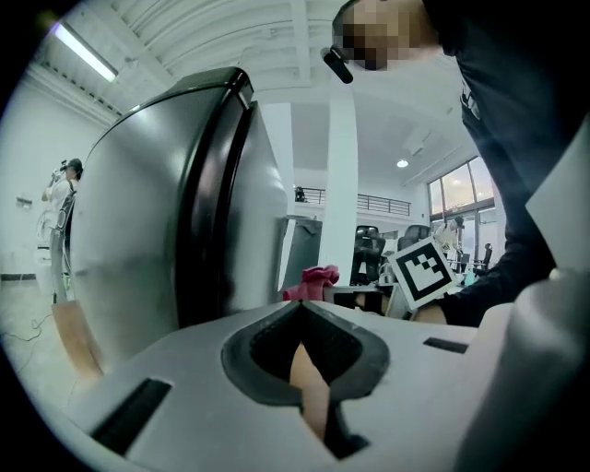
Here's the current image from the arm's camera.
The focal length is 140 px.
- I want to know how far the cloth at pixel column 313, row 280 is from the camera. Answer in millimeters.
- around 207 mm
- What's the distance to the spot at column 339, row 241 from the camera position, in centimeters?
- around 88.9 cm
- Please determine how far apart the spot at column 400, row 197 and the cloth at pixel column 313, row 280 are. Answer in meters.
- around 7.852 m
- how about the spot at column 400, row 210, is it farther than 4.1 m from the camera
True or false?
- true
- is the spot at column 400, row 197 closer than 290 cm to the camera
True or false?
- false
